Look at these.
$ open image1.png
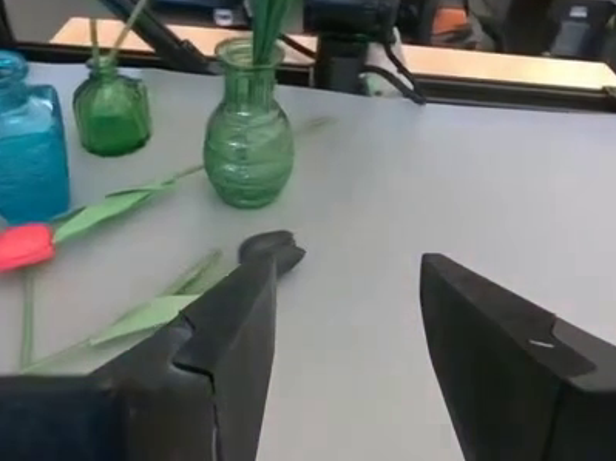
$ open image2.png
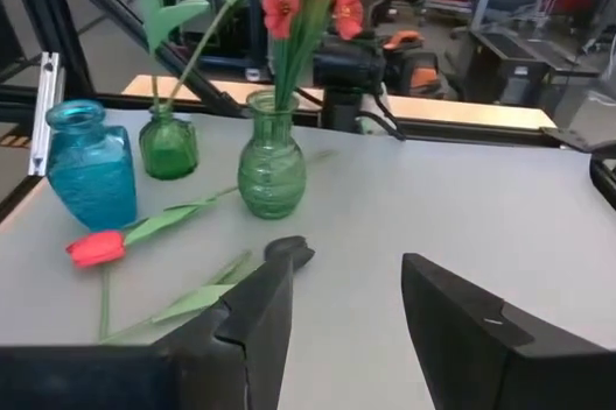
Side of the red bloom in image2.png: left.
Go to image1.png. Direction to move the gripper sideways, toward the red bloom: left.
